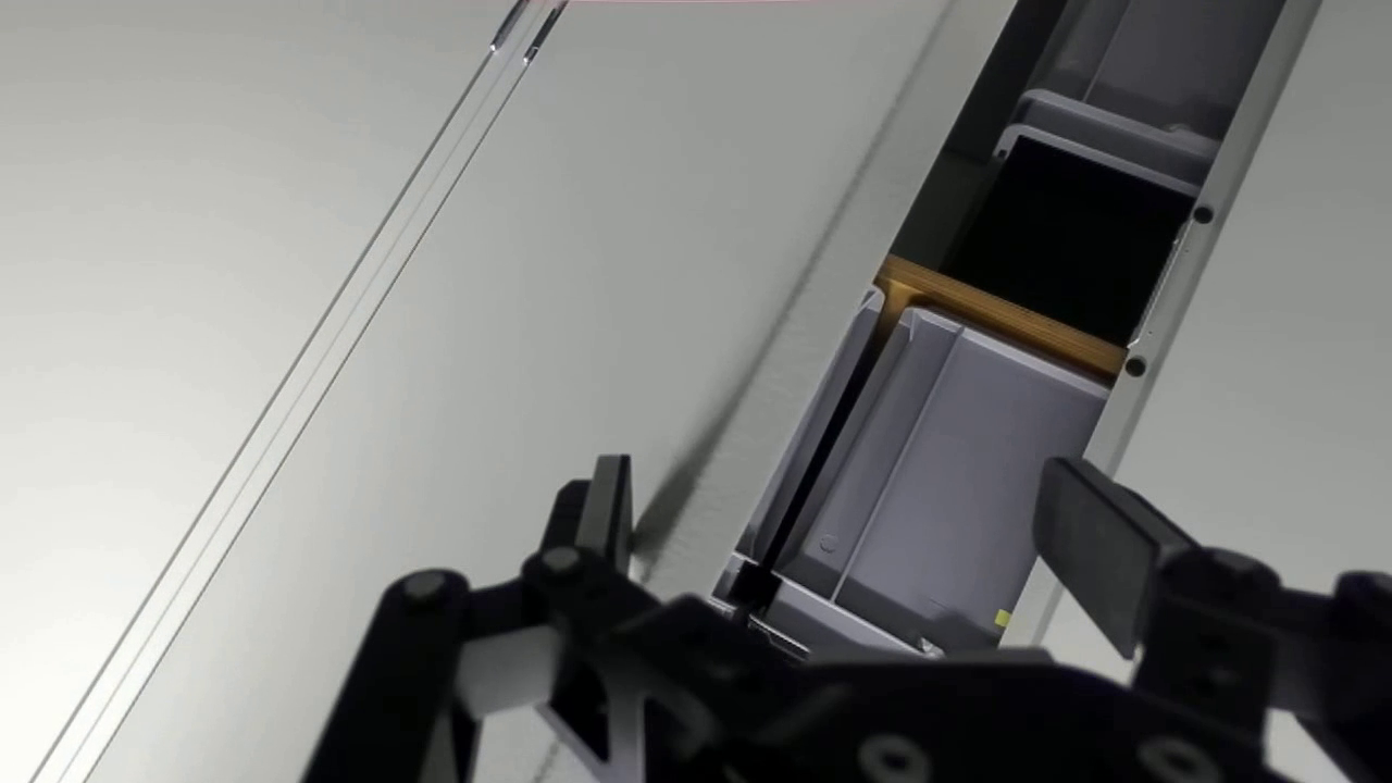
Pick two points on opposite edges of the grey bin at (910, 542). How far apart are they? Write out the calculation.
True size: about 26.8 cm
Opposite edges: (875, 625), (1009, 345)
Apparent size = sqrt((1009 - 875)^2 + (625 - 345)^2) = 310 px
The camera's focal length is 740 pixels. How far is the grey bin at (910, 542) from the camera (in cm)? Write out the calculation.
Depth = focal length * true size / apparent size = 740 * 26.8 / 310 = 64.0 cm
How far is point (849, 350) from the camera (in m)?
0.696
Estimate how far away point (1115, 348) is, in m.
0.634
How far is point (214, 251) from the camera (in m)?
0.746
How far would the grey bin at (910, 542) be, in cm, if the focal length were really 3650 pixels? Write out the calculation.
Depth = focal length * true size / apparent size = 3650 * 26.8 / 310 = 315.5 cm
